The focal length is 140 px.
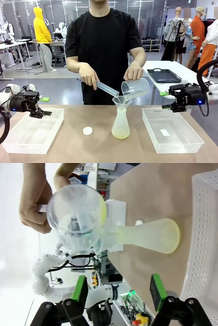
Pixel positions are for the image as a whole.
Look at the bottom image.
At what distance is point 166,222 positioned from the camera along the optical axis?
34.5cm

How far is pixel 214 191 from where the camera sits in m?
0.203

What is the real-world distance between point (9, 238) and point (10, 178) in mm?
1999

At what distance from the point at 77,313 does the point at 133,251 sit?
56.6cm

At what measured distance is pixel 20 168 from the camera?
3251 mm

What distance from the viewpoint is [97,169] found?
156.1cm

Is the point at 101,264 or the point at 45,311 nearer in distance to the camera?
the point at 45,311

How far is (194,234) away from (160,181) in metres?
0.280

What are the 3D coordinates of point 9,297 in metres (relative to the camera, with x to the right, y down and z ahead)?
(-3.196, 1.680, 3.250)

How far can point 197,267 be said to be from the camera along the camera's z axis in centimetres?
22.4

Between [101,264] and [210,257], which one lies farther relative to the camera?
[101,264]

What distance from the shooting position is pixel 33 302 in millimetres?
3321

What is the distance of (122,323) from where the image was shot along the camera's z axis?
99.3cm

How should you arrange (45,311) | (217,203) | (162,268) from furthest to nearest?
(162,268) → (217,203) → (45,311)

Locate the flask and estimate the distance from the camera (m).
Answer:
(149, 235), 0.325 m

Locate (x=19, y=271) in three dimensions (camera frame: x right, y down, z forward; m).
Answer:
(-3.065, 0.914, 3.883)

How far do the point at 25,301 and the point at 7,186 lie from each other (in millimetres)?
3666

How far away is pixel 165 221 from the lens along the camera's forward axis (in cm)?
35.1
